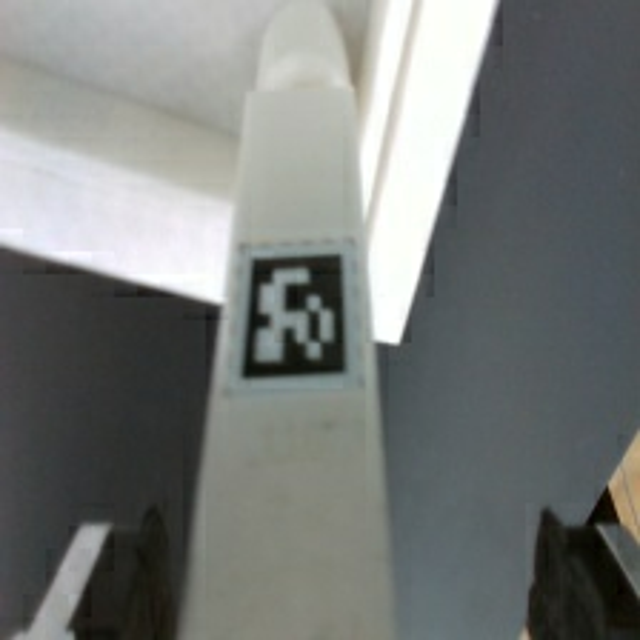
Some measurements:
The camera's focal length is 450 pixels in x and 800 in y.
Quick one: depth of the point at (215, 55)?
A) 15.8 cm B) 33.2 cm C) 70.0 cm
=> A
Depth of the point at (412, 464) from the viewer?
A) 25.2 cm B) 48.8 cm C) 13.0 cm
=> A
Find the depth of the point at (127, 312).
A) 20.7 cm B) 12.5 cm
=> A
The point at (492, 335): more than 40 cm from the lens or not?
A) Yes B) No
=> B
